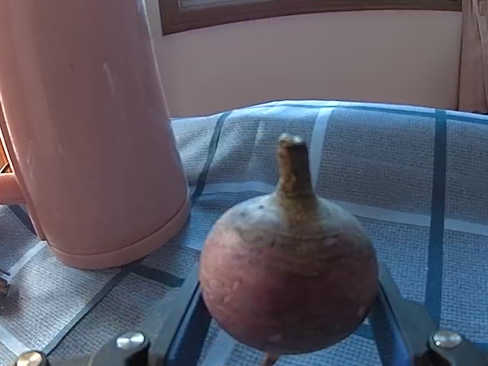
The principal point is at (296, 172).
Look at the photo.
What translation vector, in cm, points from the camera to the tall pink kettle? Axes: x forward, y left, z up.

(16.5, 13.9, 9.9)

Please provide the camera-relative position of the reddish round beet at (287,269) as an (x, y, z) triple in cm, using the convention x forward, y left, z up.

(8.3, 0.0, -2.1)

